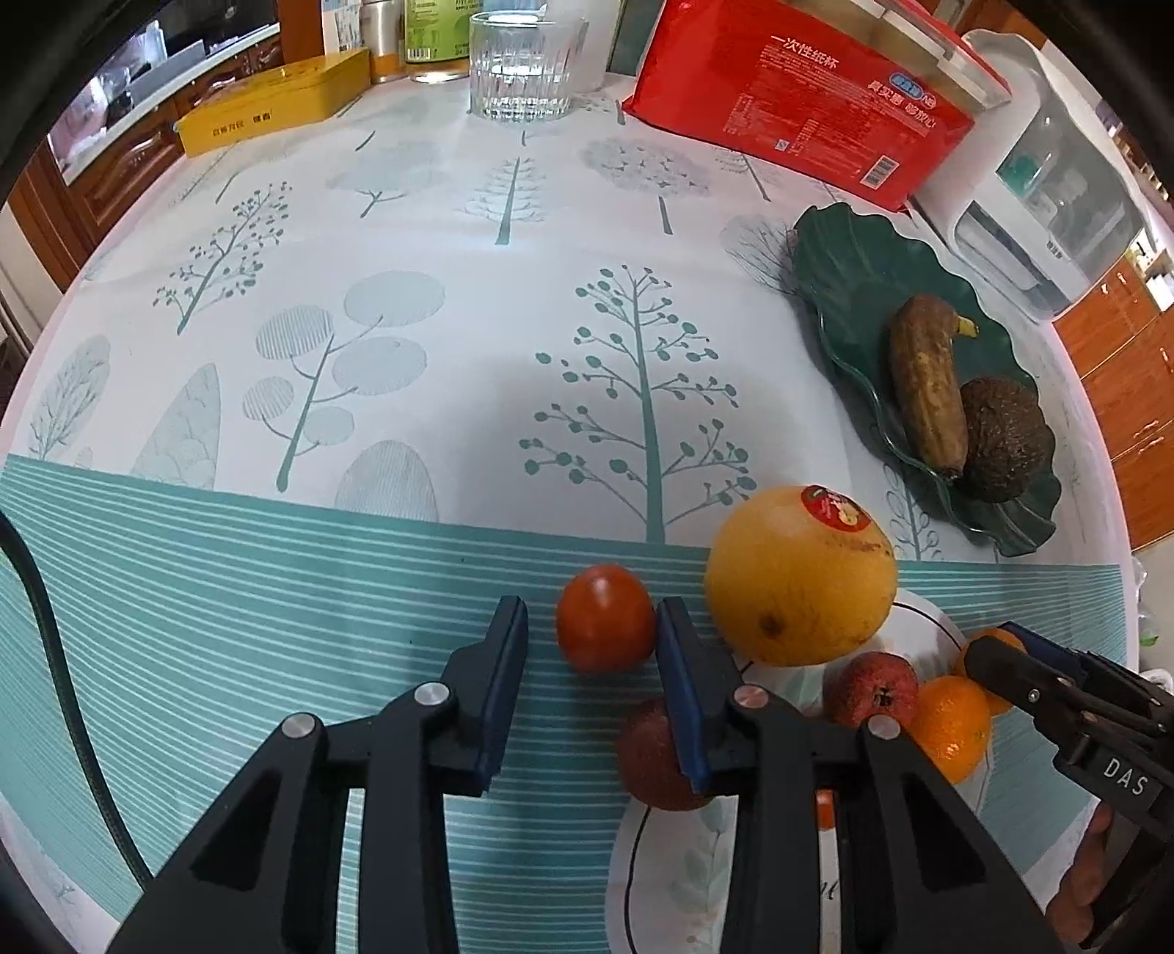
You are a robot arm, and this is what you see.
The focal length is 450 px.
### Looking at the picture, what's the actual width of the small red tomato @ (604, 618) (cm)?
My estimate is 2.5 cm.

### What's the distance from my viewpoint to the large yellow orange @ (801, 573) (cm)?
About 9.7 cm.

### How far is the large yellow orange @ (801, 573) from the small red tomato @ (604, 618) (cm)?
The distance is about 4.9 cm.

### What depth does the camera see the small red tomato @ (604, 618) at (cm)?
I'd say 10.8 cm.

